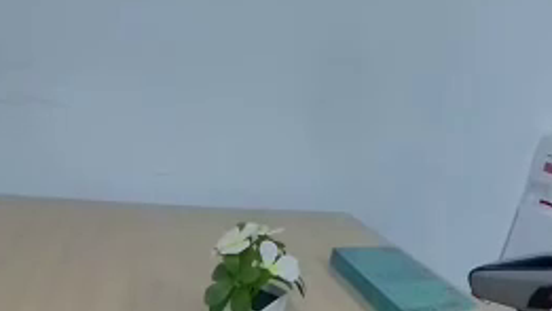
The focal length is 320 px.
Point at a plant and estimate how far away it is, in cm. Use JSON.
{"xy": [256, 263], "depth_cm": 34.0}
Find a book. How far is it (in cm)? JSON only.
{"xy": [402, 290], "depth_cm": 51.0}
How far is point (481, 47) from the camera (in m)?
1.142
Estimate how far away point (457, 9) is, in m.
1.034
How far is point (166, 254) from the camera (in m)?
0.525
